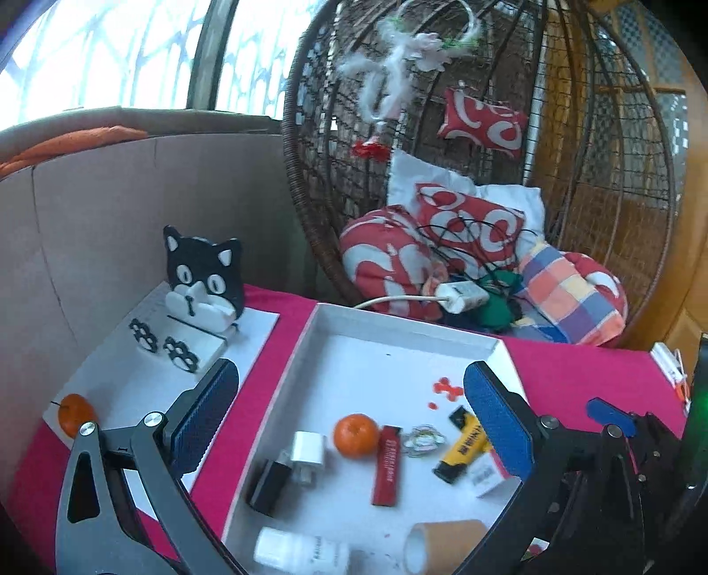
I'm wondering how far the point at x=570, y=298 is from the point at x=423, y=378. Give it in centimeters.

45.9

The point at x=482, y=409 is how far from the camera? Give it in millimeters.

89

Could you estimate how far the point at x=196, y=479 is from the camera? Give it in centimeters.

15.8

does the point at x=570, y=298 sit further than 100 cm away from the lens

No.

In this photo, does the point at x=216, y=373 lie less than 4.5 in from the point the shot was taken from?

Yes.

